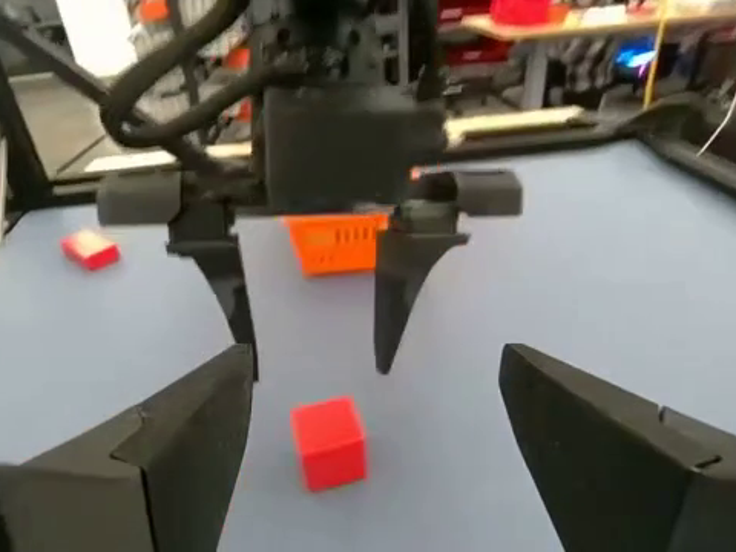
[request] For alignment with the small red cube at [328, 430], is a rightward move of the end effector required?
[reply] No.
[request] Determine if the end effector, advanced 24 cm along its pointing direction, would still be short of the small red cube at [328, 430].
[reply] No.
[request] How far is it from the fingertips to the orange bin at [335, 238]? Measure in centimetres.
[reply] 27.7 cm.
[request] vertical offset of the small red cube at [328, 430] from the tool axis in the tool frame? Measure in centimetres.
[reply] Down 9.5 cm.
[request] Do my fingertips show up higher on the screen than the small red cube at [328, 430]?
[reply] Yes.
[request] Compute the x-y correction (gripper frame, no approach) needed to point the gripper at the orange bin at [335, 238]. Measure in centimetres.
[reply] Left 0.6 cm, down 5.1 cm.
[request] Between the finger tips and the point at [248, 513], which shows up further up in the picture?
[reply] The finger tips.
